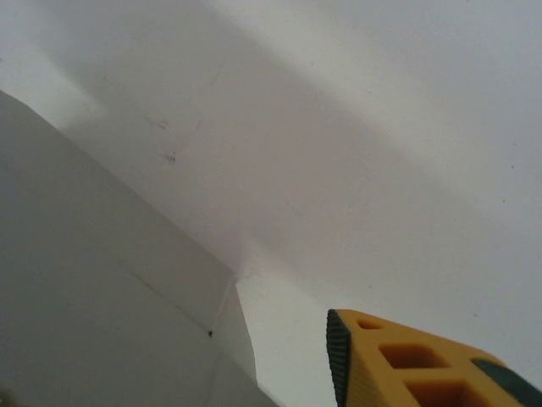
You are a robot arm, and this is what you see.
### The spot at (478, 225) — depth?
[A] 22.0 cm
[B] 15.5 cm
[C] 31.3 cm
[A]

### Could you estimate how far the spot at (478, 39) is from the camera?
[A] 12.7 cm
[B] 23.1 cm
[B]

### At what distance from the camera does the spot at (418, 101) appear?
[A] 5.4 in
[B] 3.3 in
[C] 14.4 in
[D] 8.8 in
[D]

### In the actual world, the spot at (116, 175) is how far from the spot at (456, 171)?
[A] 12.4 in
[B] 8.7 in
[B]

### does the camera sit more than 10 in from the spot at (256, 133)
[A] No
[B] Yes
[A]

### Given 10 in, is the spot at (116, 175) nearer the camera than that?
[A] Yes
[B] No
[A]

